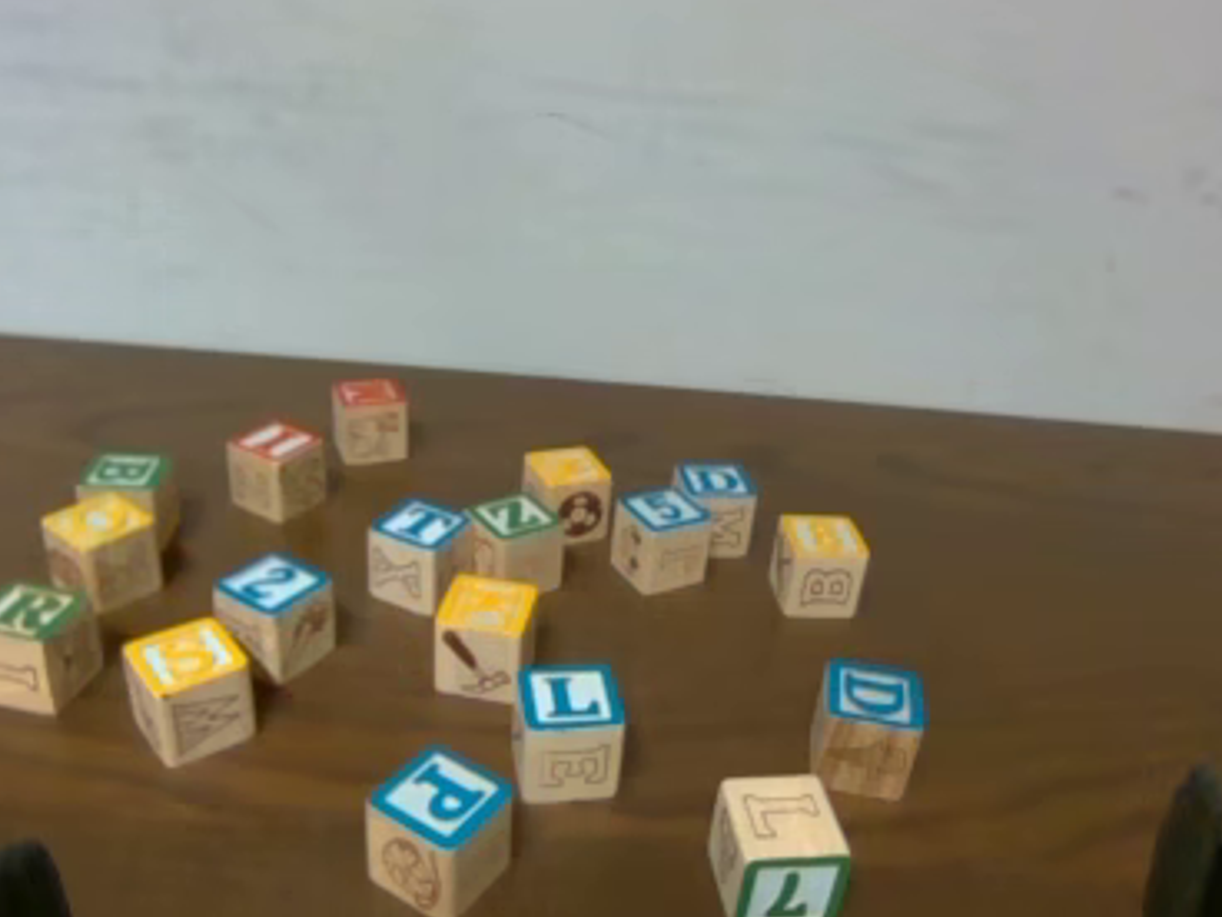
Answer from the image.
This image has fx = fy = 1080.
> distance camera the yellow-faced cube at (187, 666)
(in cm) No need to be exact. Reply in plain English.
In this image, the depth of the yellow-faced cube at (187, 666) is roughly 33 cm.
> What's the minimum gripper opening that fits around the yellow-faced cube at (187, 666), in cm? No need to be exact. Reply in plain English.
The true width of the yellow-faced cube at (187, 666) is 4 cm.
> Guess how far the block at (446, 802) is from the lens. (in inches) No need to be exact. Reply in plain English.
Seen from the camera, the block at (446, 802) lies at a depth of 11 in.
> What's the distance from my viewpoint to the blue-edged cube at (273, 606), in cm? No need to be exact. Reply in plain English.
Along the camera's viewing axis, the blue-edged cube at (273, 606) is 36 cm out.
